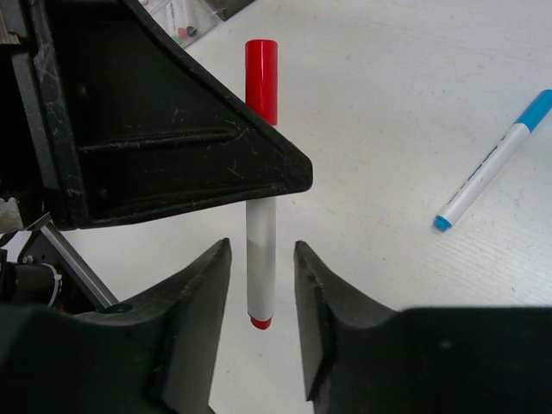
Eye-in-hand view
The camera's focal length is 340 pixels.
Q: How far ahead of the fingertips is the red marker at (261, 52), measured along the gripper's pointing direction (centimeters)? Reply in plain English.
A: Moving straight along its axis, the tool tip reaches the level of the red marker at (261, 52) after 3.8 cm.
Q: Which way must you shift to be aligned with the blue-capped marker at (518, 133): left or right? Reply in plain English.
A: To bring the tool in line with the blue-capped marker at (518, 133), nudge it right.
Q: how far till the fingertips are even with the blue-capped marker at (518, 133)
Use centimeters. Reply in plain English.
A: The gripper's remaining advance to be level with the blue-capped marker at (518, 133) is 11.3 cm.
